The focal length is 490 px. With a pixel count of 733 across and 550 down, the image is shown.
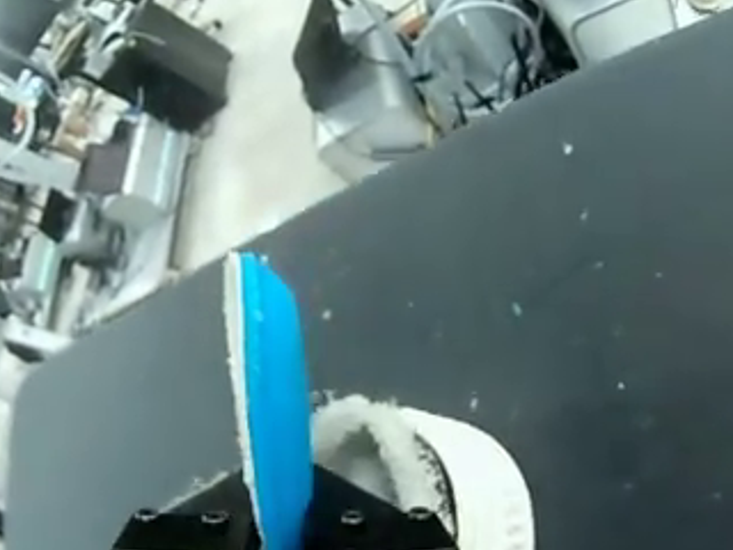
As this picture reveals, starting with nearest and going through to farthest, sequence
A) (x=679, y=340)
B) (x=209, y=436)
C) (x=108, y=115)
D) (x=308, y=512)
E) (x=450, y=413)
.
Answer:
(x=308, y=512)
(x=679, y=340)
(x=450, y=413)
(x=209, y=436)
(x=108, y=115)

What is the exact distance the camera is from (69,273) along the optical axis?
2529mm

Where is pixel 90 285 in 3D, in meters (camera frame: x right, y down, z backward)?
(-1.396, 0.042, -2.191)

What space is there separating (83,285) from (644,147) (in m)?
2.653

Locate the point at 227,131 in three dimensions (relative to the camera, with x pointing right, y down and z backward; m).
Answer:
(-0.565, -0.609, -1.922)

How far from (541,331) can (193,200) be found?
1940 mm

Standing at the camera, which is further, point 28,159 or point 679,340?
point 28,159

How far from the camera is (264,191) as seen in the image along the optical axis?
1597 millimetres

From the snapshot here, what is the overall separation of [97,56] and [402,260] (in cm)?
221.6

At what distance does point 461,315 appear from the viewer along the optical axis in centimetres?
18.2

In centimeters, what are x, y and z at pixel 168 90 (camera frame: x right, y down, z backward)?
(-83.4, -82.2, -188.9)

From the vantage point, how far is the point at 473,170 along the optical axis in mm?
200

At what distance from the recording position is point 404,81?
3.041 ft

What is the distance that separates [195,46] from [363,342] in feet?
7.263

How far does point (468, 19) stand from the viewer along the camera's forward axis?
843 mm

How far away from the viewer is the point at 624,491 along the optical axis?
0.405ft

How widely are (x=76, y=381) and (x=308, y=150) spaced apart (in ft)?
4.114

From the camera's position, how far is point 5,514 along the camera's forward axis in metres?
0.440

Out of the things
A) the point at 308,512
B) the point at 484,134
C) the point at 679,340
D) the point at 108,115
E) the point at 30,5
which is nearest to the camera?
the point at 308,512

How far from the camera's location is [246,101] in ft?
6.281

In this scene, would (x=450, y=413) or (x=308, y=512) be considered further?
(x=450, y=413)

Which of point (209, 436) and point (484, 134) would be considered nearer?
point (484, 134)

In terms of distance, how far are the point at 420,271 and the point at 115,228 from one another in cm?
222.9
